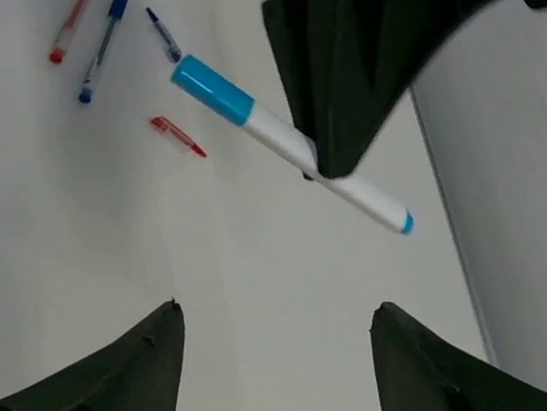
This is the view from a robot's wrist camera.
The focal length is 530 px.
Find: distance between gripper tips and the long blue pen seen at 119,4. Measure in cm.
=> About 36.0 centimetres
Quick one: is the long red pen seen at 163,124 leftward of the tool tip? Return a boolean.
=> True
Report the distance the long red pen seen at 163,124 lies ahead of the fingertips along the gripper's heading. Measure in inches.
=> About 10.1 inches
